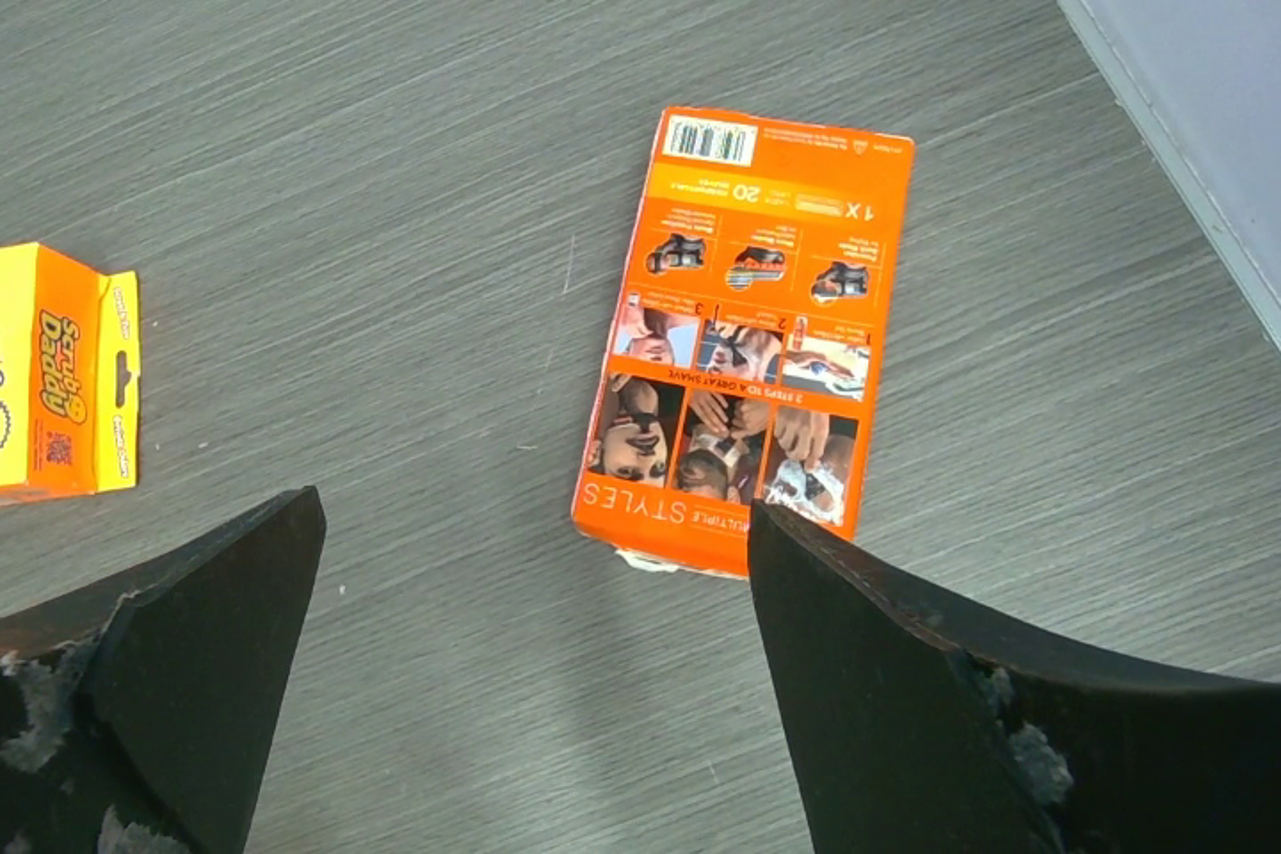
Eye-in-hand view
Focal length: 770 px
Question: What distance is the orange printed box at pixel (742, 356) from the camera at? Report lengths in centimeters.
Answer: That's 29.1 cm.

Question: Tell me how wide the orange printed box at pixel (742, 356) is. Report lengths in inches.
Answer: It measures about 4.0 in.

